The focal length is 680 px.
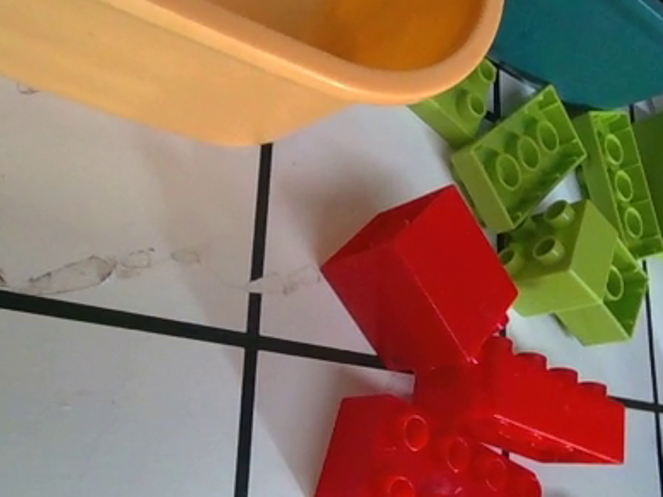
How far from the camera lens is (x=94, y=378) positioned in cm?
14.8

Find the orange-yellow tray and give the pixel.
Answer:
(291, 26)

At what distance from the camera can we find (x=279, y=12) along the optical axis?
0.656 feet

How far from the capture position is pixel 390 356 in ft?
0.643

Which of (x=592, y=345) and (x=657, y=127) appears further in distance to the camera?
(x=657, y=127)

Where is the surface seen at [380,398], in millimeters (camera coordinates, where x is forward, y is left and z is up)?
(175, -13, -39)

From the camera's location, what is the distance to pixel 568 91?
10.68 inches

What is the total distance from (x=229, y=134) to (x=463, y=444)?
101mm

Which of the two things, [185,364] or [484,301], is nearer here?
[185,364]

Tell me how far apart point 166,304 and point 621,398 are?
0.646 ft

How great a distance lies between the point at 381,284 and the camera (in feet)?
0.591

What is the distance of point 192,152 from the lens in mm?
176

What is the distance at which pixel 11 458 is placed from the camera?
133 mm

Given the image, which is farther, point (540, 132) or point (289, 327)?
point (540, 132)

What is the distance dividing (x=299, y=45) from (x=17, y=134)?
0.239 feet

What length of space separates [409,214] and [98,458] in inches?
3.90

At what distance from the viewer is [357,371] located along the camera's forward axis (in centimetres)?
19.3

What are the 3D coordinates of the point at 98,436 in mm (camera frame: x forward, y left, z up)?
(145, 51, -41)
